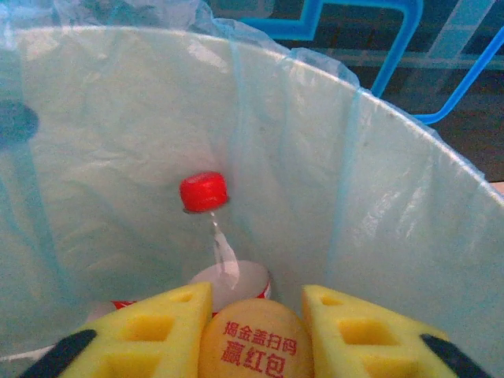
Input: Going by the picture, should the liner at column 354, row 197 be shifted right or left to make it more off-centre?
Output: right
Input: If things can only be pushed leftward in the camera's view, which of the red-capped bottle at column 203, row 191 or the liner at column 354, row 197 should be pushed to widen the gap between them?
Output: the red-capped bottle
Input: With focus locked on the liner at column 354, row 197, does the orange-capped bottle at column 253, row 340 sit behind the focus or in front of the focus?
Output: in front of the focus
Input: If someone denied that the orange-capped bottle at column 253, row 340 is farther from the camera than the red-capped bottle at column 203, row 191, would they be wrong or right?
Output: right
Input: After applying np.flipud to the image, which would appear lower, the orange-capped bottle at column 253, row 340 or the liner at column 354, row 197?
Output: the liner
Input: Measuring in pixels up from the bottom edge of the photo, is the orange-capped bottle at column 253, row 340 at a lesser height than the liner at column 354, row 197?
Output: yes
